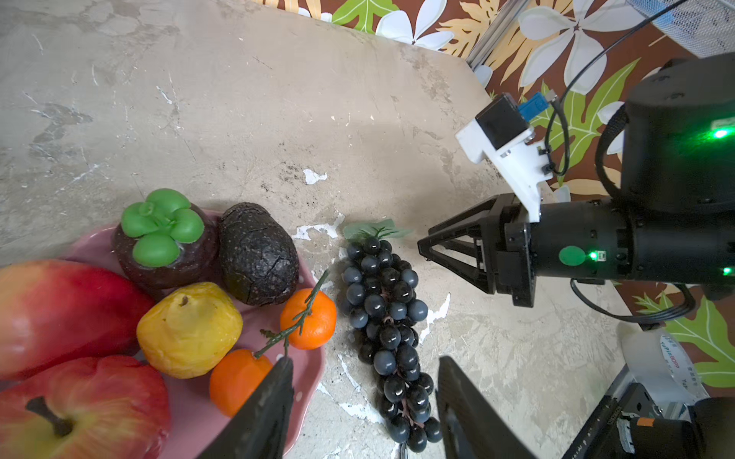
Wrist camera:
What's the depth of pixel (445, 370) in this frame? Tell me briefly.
About 0.088 m from the camera.
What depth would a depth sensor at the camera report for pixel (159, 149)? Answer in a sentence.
It's about 0.249 m away.
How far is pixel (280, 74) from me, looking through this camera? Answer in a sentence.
It's 0.367 m away.
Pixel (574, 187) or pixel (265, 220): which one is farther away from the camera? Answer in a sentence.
Pixel (574, 187) is the more distant one.
